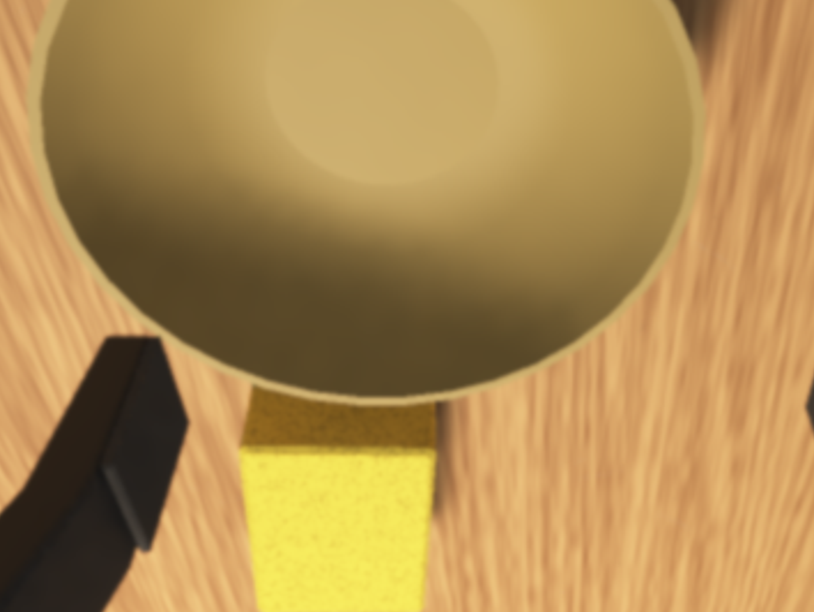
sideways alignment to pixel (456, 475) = 1.2 cm left
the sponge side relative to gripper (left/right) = left
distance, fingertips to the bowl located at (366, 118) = 16.3 cm
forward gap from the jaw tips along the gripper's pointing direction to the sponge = 11.4 cm
